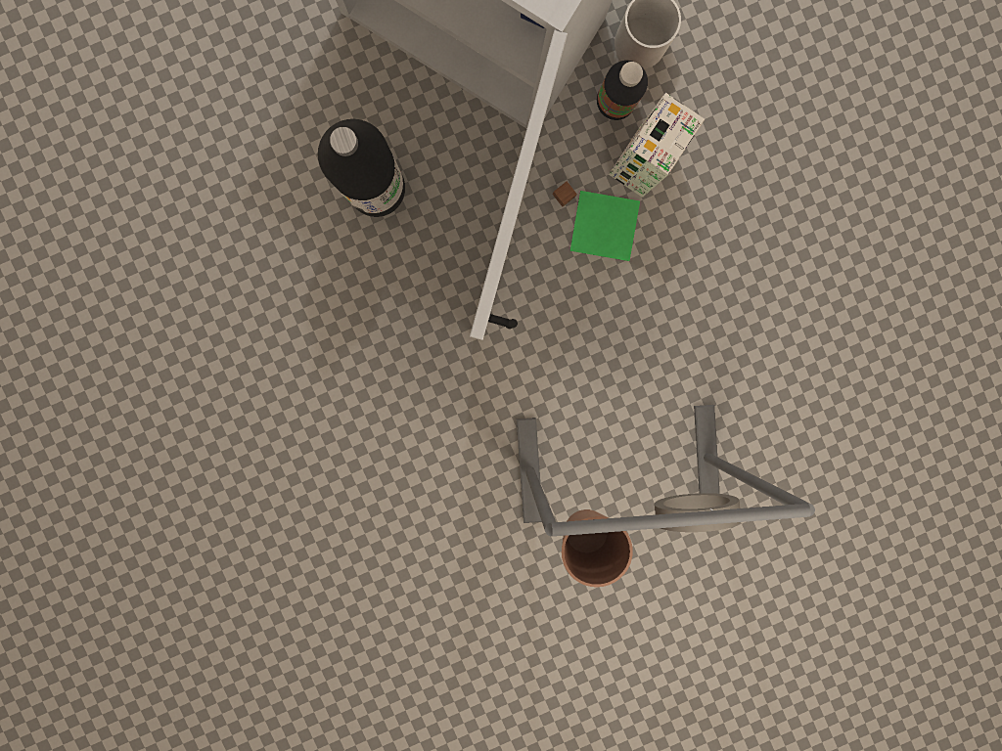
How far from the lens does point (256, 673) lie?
132.1 centimetres

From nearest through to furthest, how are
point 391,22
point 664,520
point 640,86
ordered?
point 664,520 < point 640,86 < point 391,22

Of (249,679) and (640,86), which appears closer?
(640,86)

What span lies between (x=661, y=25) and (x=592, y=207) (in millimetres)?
287

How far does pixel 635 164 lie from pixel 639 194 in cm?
12.9

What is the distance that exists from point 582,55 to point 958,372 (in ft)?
2.480

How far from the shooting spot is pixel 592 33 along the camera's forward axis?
1228 mm

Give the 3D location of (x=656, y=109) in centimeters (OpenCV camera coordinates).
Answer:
(20.3, -34.8, 111.8)

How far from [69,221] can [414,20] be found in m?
0.597

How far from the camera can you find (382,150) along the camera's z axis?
1049 mm

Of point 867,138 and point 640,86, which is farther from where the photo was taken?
point 867,138

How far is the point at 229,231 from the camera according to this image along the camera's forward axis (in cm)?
129.1

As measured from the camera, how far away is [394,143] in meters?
1.291

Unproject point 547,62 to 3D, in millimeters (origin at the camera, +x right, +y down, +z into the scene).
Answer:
(47, -317, 865)

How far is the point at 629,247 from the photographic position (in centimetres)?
130.2

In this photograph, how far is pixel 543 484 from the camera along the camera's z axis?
131.9 cm

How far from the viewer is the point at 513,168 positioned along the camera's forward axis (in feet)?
4.254
